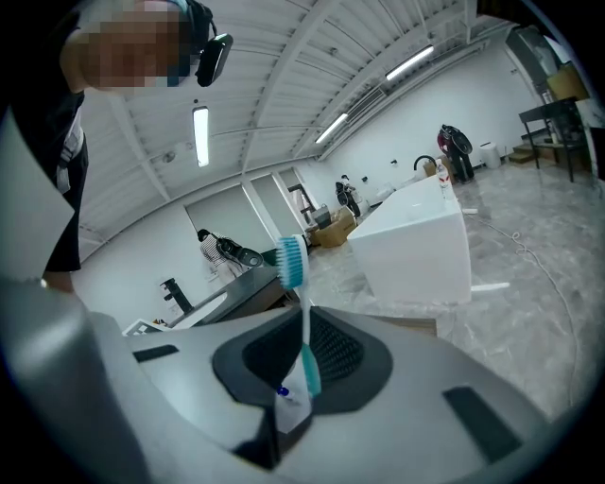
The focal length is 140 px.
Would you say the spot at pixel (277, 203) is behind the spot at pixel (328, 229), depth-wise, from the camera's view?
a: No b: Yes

b

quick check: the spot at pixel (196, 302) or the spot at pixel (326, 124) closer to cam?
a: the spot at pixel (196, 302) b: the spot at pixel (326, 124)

a

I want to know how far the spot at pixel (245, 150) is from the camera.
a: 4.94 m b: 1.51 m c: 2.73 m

c

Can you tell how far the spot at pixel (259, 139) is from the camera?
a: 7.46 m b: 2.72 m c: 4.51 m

b

